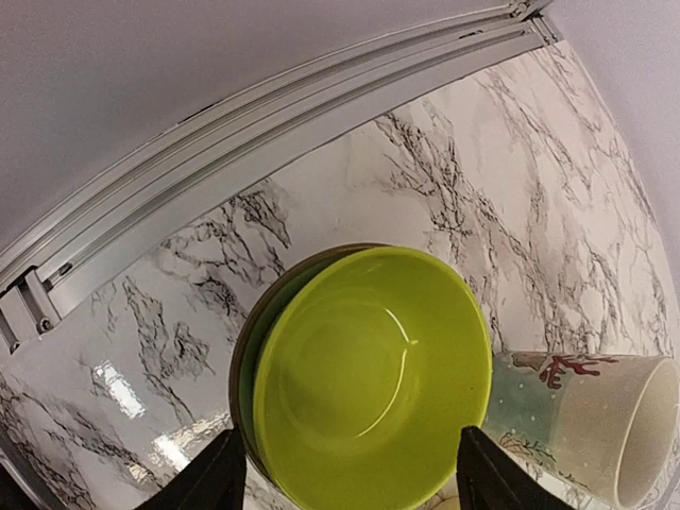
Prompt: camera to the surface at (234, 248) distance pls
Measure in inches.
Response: 8.1 inches

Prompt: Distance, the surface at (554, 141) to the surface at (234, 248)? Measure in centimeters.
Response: 32.4 centimeters

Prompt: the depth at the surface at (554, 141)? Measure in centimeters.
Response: 31.6 centimeters

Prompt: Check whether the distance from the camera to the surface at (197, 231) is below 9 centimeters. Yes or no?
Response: no

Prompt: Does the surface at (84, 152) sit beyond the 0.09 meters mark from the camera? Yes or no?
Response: yes

